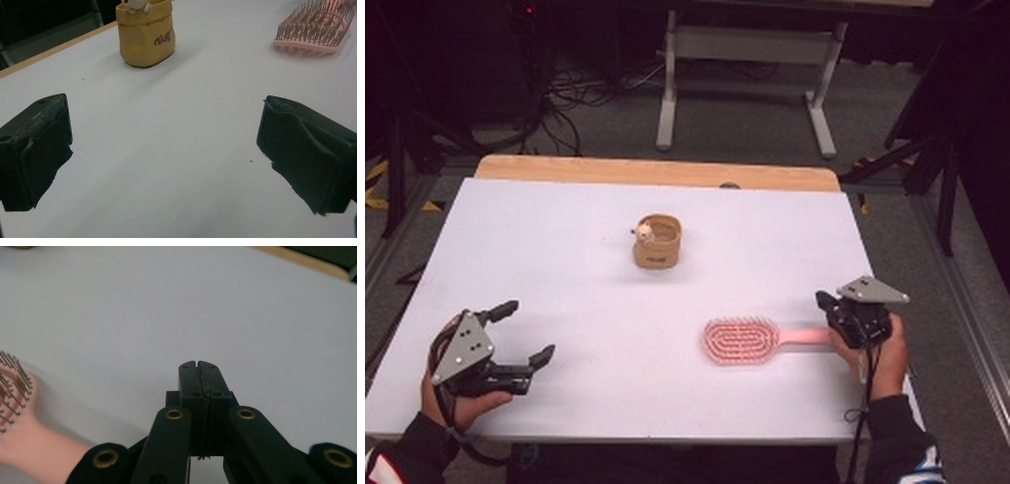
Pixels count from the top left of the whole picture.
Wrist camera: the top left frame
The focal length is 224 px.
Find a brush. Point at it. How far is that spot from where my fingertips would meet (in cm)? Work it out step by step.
Where the fingertips would meet: pixel (168, 119), depth: about 11.2 cm
Brush: pixel (316, 27), depth: about 27.7 cm
Ahead = object depth - fingertip depth = 27.7 - 11.2 = 16.5 cm
Right of the fingertips: about 20.1 cm
Down from the fingertips: about -11.2 cm
Straight-line distance = sqrt(ahead^2 + right^2 + down^2) = sqrt(16.5^2 + 20.1^2 + (-11.2)^2) = 28.3 cm
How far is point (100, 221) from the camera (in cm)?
15.4
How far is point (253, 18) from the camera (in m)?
0.398
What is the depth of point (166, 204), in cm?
15.6
